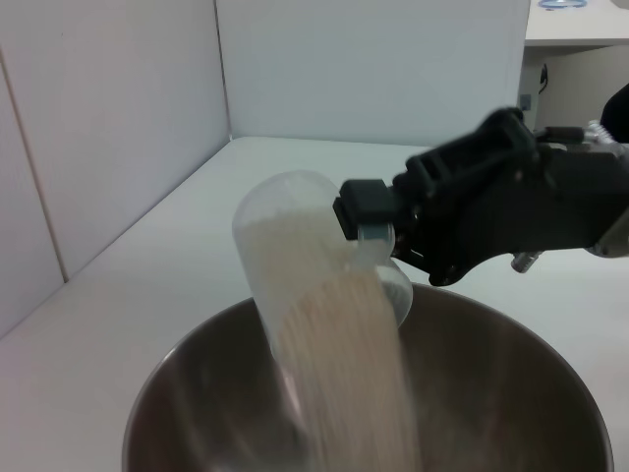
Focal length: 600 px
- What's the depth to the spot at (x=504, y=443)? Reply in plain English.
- The range from the camera to the spot at (x=504, y=443) is 342 millimetres.
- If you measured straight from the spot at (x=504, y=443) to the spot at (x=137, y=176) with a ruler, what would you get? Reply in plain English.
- distance from the spot at (x=504, y=443) to the spot at (x=137, y=176) is roughly 480 millimetres
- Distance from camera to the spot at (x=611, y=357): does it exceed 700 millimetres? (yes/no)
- No
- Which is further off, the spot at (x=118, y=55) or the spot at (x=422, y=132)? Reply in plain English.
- Comparing how far the spot at (x=118, y=55) and the spot at (x=422, y=132) are from the camera, the farther is the spot at (x=422, y=132).
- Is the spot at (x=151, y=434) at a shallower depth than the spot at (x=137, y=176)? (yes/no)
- Yes
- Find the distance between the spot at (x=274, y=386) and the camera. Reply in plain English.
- The spot at (x=274, y=386) appears at a camera distance of 382 millimetres.
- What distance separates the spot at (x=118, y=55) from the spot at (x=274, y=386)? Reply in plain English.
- Taking depth into account, the spot at (x=118, y=55) and the spot at (x=274, y=386) are 404 millimetres apart.
